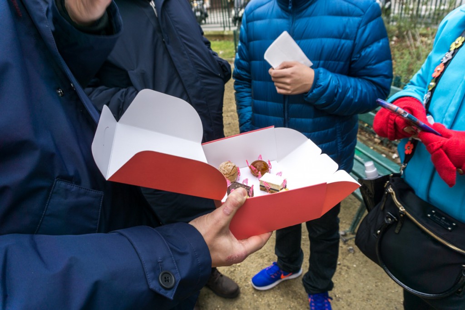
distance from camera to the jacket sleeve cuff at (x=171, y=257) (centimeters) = 51.3
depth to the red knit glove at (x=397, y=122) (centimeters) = 75.0
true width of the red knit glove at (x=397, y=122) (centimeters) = 8.6
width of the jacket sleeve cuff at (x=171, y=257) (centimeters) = 14.2
